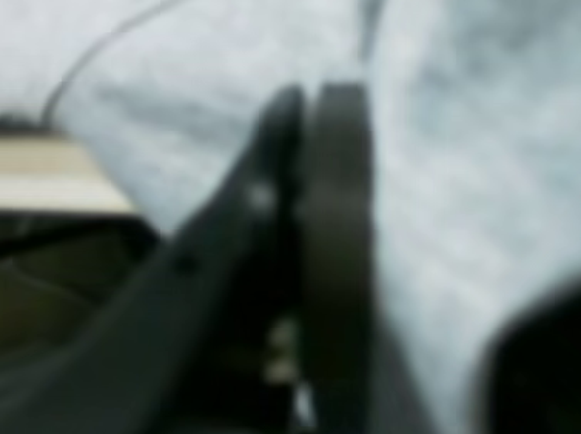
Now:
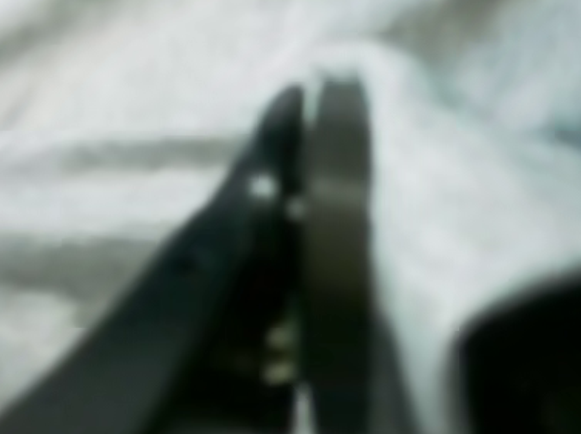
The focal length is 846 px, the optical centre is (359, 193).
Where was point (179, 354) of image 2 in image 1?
on the gripper
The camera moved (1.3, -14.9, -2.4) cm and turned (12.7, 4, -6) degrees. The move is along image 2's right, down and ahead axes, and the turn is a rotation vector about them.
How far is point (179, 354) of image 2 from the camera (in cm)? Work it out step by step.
Same point in image 1: it moves with the camera, so can't triangulate
Estimated depth ≈ 7.3 cm
